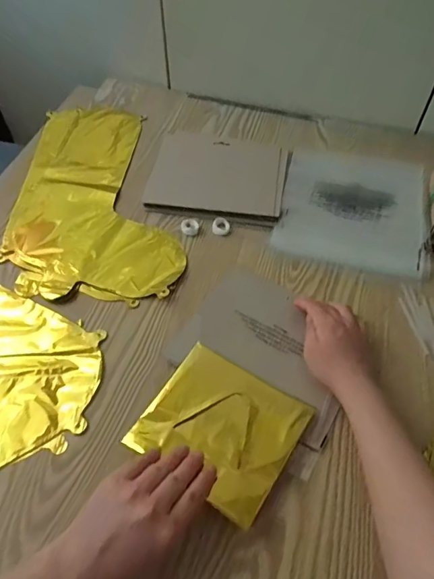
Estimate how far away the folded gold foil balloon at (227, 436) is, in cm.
42.0
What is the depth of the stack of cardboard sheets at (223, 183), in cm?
65.9
